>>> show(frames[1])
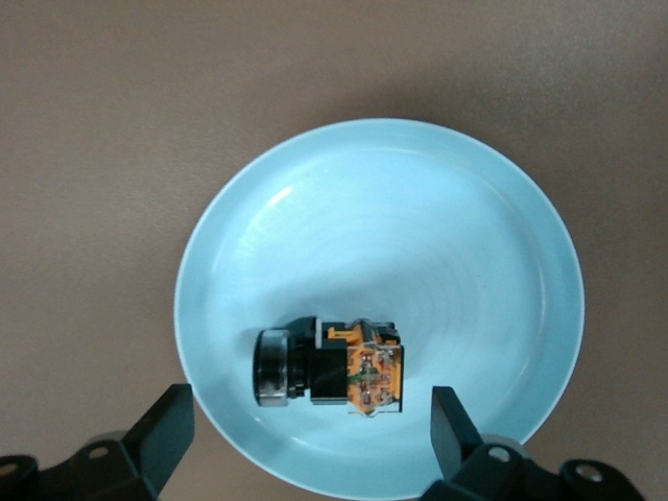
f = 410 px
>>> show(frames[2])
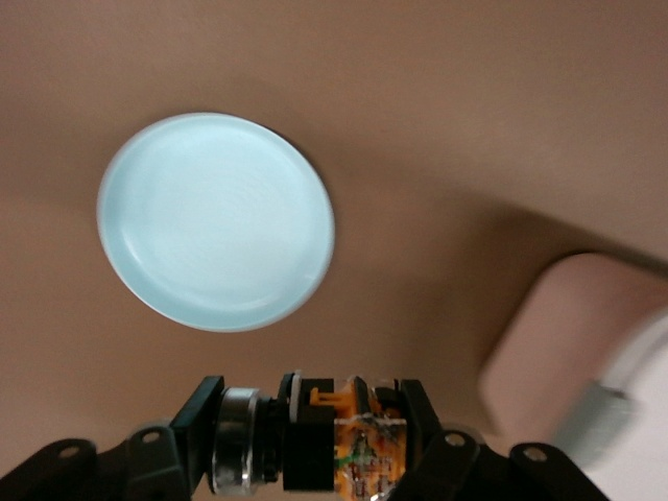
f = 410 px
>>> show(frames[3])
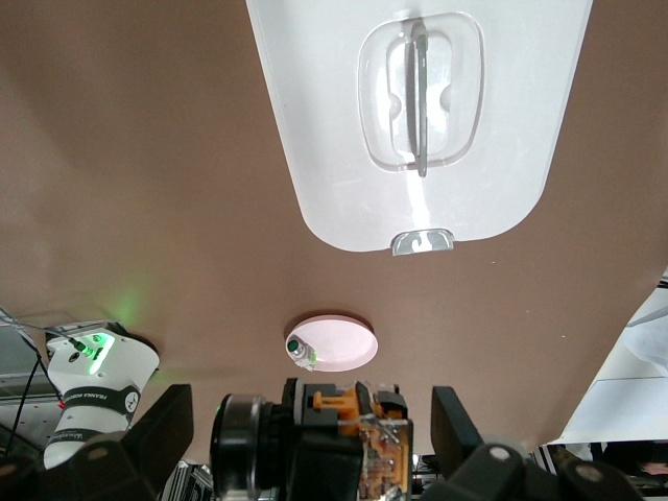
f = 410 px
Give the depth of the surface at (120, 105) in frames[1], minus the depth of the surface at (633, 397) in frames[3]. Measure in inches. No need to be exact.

-32 inches.

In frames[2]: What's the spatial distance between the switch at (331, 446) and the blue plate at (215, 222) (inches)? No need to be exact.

About 10 inches.

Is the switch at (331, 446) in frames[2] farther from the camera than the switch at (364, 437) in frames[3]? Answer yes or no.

No.

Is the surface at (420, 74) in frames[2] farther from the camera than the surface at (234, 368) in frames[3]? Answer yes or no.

No.

